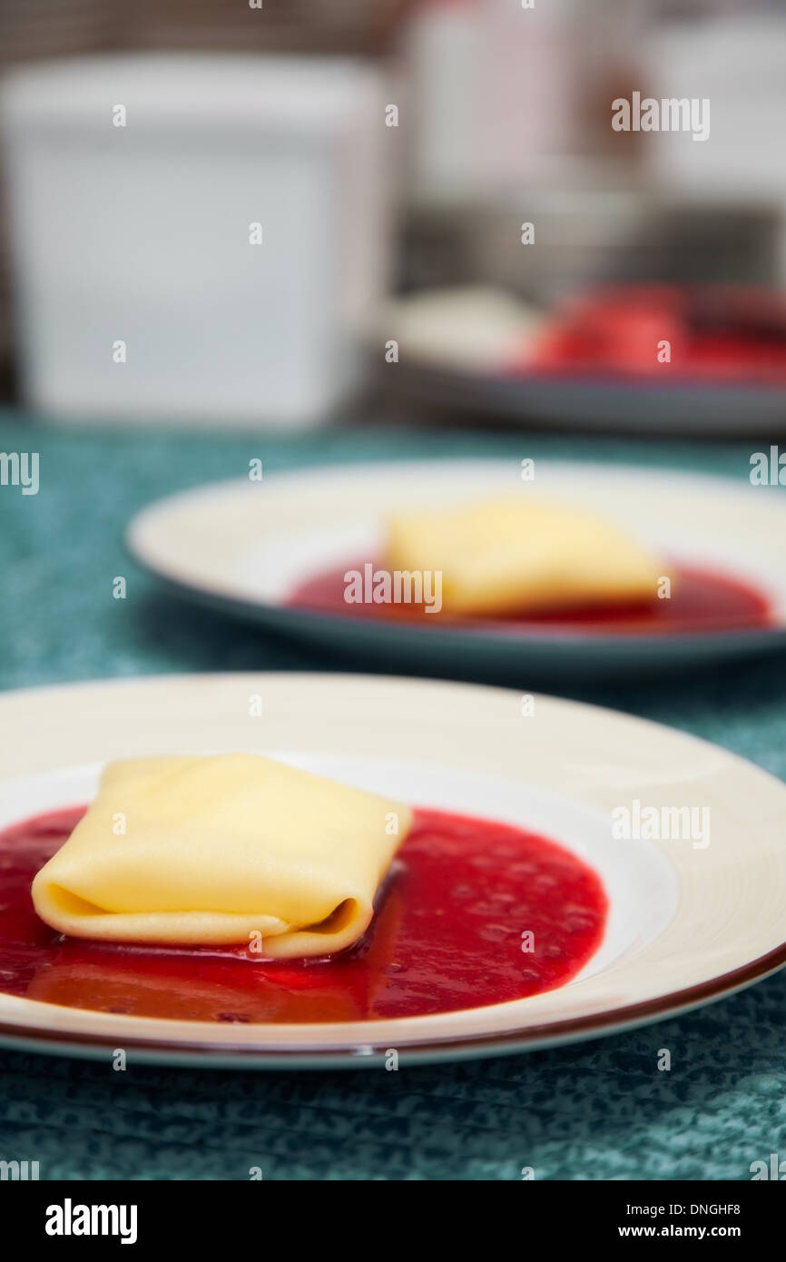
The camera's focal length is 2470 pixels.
Query: Need depth of the folded pancake seen at column 222, row 856 from the camera.
Result: 65.3cm
Query: So which is larger, the folded pancake seen at column 222, row 856 or else the red sauce pool seen at column 631, row 617?
Result: The red sauce pool
Query: How far is the folded pancake seen at column 222, row 856 located from the red sauce pool seen at column 631, row 617?
Result: 27.3cm
